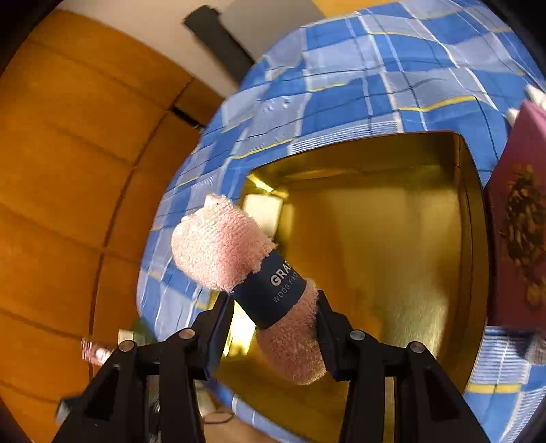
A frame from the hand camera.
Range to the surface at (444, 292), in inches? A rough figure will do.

5 in or so.

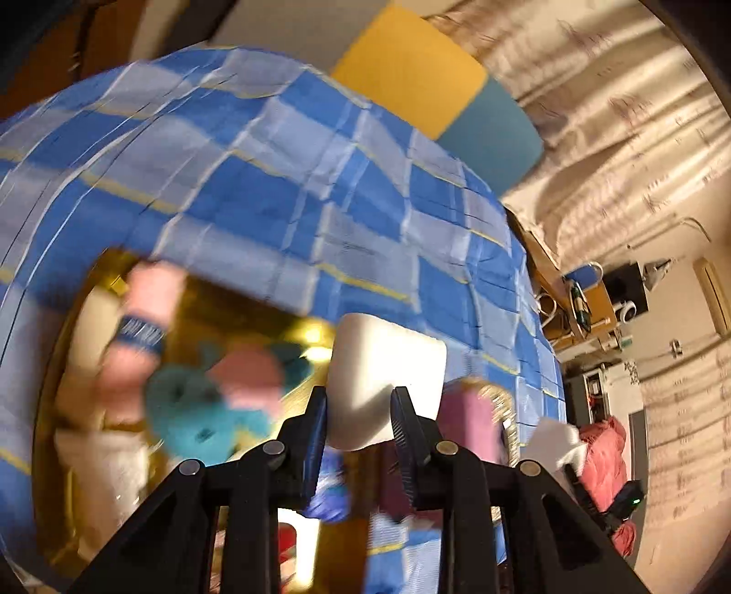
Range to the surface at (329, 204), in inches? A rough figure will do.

15 in or so.

